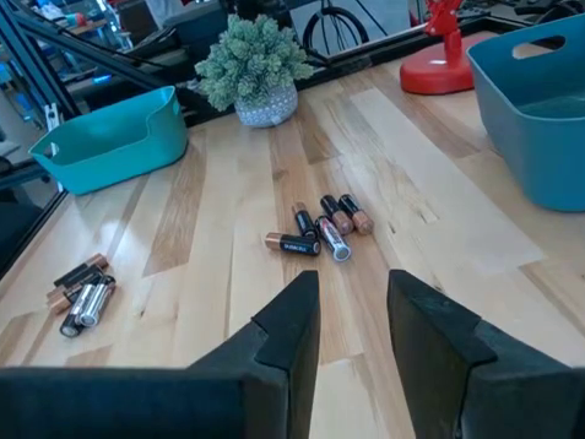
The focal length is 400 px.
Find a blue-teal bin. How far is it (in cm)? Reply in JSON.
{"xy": [559, 124], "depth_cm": 23.8}
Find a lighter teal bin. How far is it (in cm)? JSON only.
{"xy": [142, 144], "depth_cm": 54.3}
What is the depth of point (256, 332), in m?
0.070
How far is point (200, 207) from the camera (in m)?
0.447
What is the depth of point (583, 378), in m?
0.037
